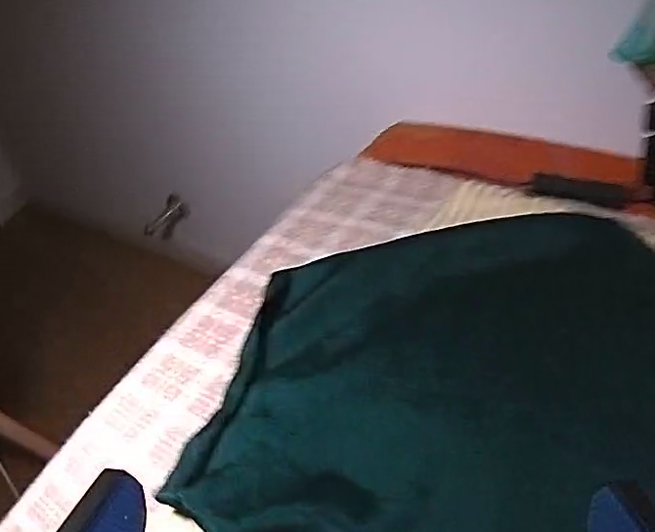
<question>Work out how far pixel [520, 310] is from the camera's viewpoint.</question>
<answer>approx. 33.7 centimeters</answer>
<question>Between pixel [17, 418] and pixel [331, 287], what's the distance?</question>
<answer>approx. 82.8 centimeters</answer>
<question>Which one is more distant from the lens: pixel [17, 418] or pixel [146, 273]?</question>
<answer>pixel [146, 273]</answer>
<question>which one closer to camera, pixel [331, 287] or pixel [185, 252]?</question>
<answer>pixel [331, 287]</answer>
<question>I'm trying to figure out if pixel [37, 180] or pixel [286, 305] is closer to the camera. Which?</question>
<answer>pixel [286, 305]</answer>
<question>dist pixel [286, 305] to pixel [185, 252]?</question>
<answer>approx. 74.8 centimeters</answer>
